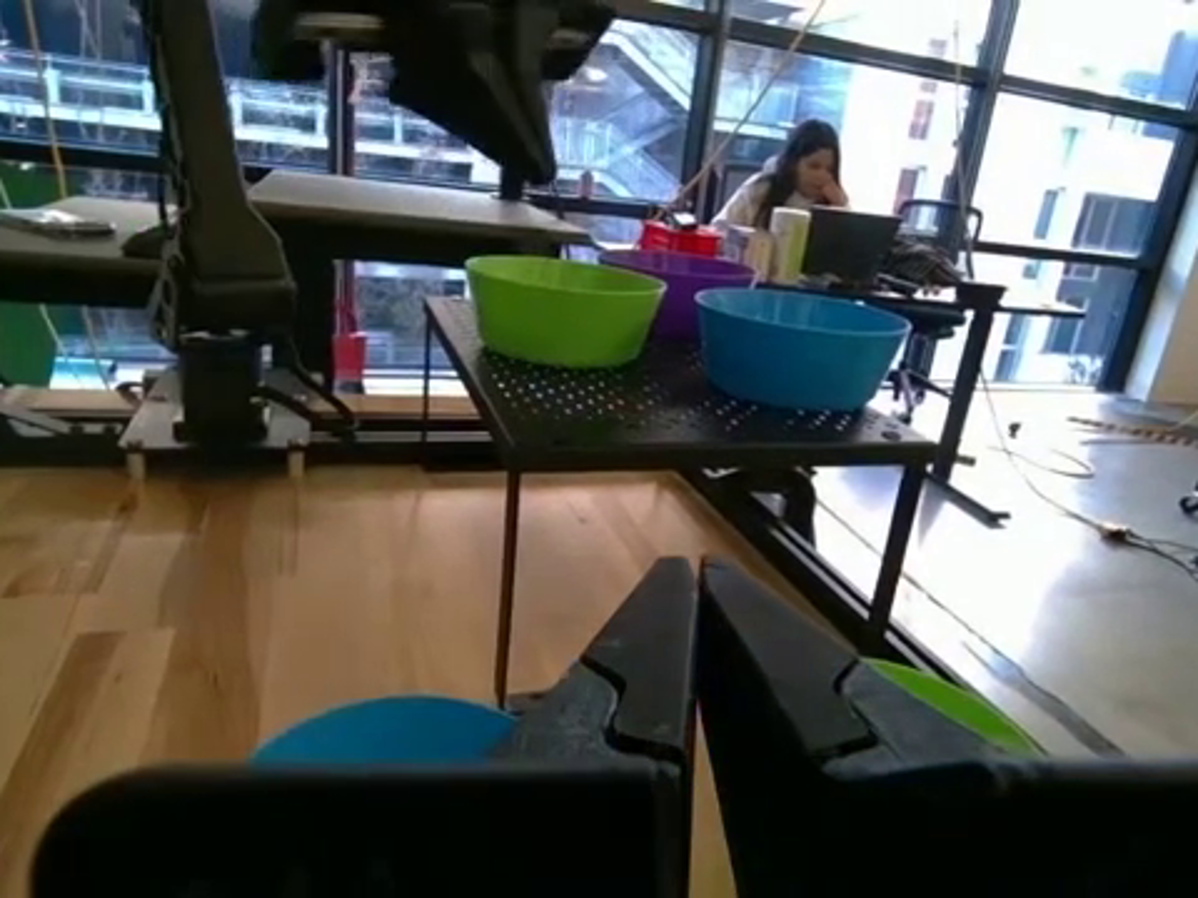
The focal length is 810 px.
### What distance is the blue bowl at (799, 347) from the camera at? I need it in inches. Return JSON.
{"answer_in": 16.3}

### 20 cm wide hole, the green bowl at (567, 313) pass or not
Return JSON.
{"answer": true}

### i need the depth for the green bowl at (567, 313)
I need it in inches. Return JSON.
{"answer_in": 17.4}

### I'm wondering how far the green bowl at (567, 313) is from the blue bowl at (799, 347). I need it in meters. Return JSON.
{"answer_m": 0.126}

